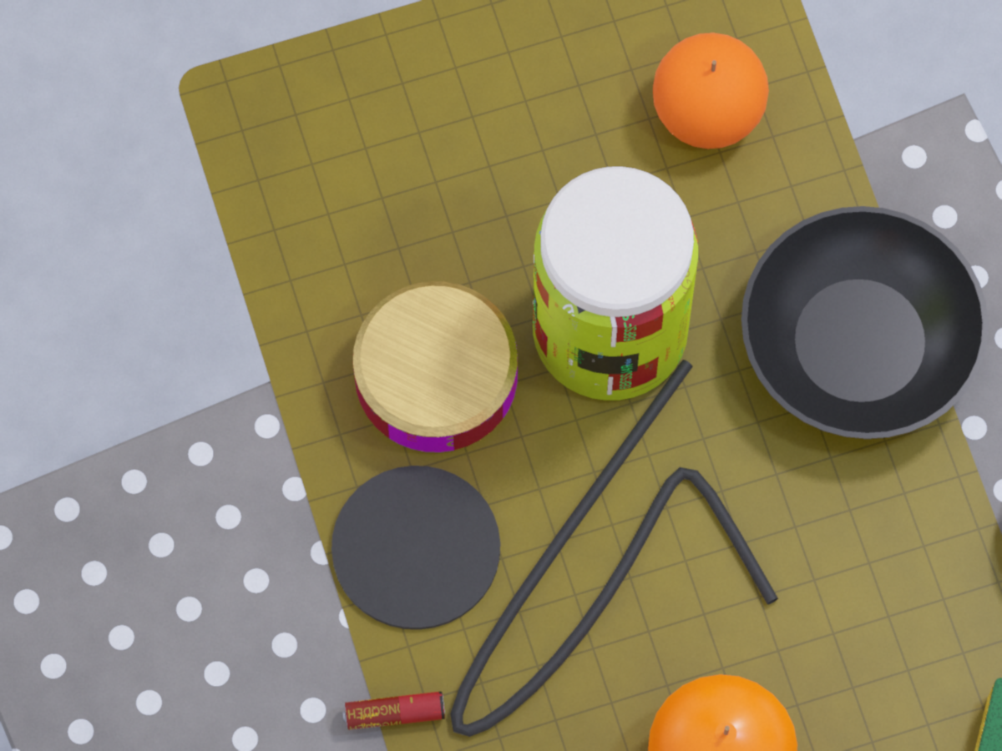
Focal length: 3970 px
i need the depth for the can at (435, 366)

approx. 2.04 metres

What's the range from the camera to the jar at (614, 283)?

approx. 1.95 metres

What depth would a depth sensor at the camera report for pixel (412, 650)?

approx. 2.03 metres

